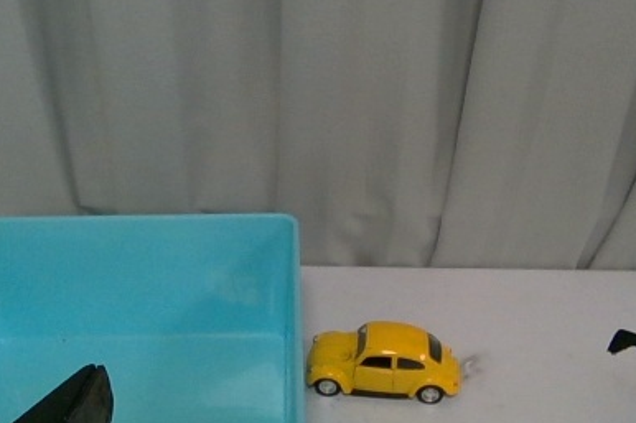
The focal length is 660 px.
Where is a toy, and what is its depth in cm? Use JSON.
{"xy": [389, 357], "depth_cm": 43.1}
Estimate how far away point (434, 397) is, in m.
0.441
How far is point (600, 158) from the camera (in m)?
0.507
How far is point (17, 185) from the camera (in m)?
0.525
